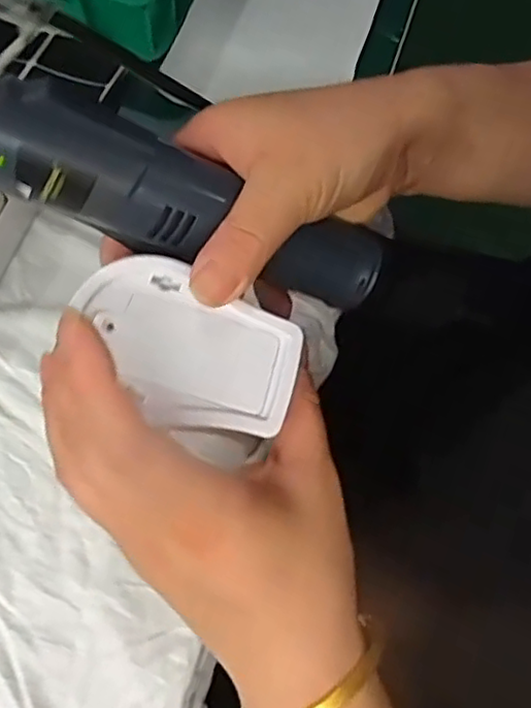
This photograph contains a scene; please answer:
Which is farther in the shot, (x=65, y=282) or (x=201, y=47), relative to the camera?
(x=201, y=47)

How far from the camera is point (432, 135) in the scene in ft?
0.906

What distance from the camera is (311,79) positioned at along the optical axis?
1.469 ft

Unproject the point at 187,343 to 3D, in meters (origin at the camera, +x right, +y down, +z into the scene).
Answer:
(-0.031, -0.005, 0.259)

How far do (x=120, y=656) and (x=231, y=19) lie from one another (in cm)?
39.7

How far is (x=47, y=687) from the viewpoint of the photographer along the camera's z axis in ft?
1.104

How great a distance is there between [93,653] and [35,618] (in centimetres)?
3.3

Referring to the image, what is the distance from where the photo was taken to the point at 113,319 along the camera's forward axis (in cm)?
25.5

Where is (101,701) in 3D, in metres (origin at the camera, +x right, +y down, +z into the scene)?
(-0.078, 0.158, 0.338)

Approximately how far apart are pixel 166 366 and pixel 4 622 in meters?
0.176

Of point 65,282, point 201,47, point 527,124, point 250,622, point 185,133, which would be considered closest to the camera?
point 250,622

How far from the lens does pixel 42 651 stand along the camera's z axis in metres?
0.341

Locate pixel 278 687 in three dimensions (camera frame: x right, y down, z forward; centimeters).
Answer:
(0.3, 11.1, 25.3)

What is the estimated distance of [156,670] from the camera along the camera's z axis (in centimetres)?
34.0

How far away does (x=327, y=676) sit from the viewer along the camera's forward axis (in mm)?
248

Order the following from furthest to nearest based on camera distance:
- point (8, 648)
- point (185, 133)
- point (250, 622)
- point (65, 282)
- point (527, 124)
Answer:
1. point (65, 282)
2. point (8, 648)
3. point (527, 124)
4. point (185, 133)
5. point (250, 622)

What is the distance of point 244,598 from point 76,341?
0.340 feet

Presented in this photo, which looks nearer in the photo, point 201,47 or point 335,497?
point 335,497

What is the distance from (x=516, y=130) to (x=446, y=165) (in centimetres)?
3.6

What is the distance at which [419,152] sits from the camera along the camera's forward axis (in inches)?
11.05

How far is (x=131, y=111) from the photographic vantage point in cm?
42.4

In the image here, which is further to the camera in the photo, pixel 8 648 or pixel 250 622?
pixel 8 648

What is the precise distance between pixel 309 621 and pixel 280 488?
0.141 ft
